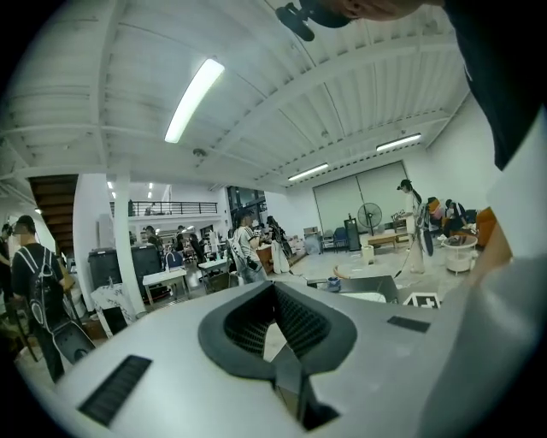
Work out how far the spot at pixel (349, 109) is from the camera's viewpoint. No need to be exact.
around 63 in
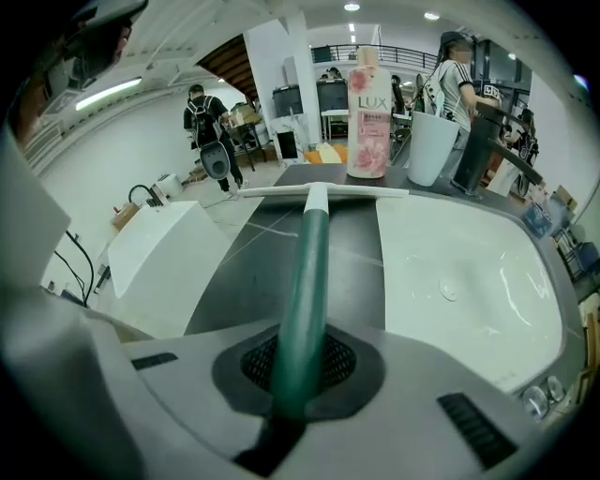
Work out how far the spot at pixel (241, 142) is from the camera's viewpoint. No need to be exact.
around 83 in
